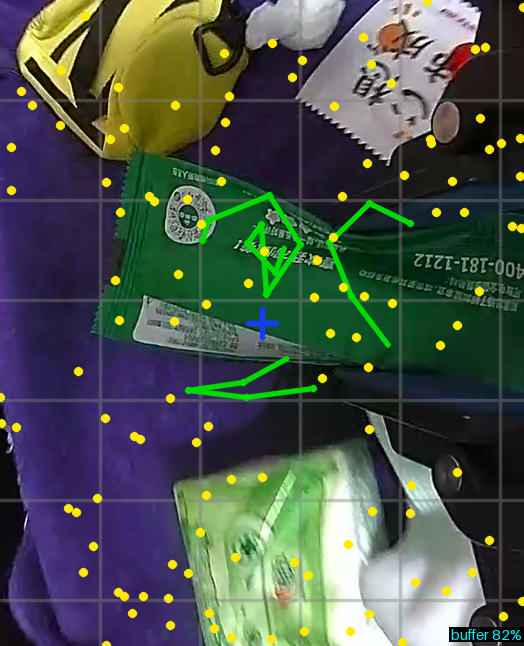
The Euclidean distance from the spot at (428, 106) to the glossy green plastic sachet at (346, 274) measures 6.8 centimetres.
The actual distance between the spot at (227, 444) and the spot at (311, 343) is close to 5.7 centimetres.
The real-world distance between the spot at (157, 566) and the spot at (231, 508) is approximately 4.6 centimetres.
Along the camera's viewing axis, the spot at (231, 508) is 13.6 centimetres out.
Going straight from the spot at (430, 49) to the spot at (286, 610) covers 16.9 centimetres.
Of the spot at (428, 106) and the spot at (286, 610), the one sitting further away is the spot at (428, 106).
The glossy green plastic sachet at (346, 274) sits 12.2 centimetres from the camera.
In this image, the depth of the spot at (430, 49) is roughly 14.9 centimetres.
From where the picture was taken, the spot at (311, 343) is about 12.3 centimetres away.
